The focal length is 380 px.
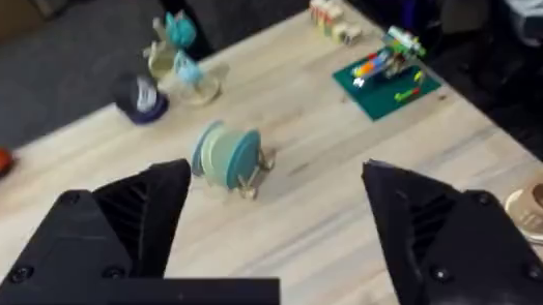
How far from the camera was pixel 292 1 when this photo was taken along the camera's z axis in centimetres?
247.1

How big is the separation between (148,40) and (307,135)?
2.247m

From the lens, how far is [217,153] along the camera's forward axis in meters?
0.629

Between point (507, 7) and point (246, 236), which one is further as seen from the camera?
point (507, 7)

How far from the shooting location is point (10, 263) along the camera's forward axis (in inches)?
28.53

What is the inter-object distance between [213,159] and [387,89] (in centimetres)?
38.0

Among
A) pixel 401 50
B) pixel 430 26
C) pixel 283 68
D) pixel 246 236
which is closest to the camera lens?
pixel 246 236

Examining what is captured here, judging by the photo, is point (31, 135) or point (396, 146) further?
point (31, 135)

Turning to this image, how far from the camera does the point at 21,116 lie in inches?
96.81

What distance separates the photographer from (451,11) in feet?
5.684

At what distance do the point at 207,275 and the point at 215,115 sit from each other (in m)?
0.350

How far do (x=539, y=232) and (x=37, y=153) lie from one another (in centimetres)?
99.1

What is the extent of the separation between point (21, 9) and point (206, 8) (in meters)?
1.551

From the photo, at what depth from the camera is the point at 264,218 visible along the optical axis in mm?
661

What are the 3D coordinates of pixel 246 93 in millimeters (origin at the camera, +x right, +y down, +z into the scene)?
(-57, -133, 847)

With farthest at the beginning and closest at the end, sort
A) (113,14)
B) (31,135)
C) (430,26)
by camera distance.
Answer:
(113,14), (31,135), (430,26)

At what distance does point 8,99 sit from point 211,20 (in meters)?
1.500

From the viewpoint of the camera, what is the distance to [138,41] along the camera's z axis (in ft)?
8.726

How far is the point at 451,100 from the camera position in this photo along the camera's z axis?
71.2 centimetres

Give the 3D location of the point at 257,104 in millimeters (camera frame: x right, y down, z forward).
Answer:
(-30, -104, 820)

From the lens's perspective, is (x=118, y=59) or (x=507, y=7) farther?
(x=118, y=59)

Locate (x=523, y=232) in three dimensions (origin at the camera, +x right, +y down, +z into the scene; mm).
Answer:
(362, 114, 543)

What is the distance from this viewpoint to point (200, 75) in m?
0.778
